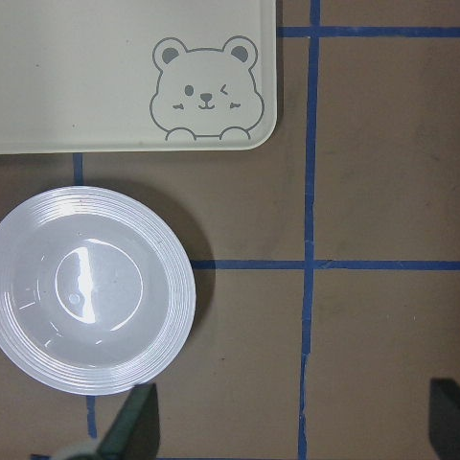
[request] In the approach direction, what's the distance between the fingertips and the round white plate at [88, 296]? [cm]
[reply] 32.4 cm
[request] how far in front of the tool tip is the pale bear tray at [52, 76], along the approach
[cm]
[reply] 30.7 cm
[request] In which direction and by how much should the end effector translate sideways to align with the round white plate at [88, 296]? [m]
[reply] Left by 0.199 m
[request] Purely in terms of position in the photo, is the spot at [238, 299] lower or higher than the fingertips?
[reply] Higher
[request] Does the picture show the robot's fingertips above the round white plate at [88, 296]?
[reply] No
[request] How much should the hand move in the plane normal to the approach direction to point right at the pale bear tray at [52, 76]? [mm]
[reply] Left by 222 mm, up by 187 mm
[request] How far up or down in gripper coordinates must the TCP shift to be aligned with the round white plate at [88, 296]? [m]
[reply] Down by 0.045 m
